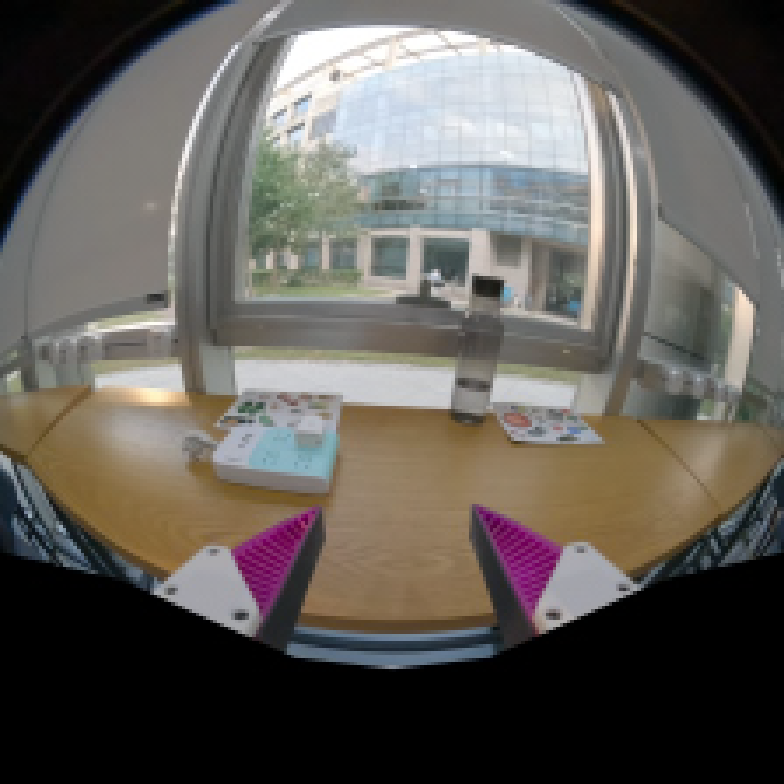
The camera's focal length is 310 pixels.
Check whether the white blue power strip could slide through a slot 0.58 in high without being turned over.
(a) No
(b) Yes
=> a
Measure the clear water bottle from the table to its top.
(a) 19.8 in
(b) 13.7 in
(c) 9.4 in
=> c
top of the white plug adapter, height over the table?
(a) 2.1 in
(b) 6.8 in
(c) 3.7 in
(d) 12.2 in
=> a
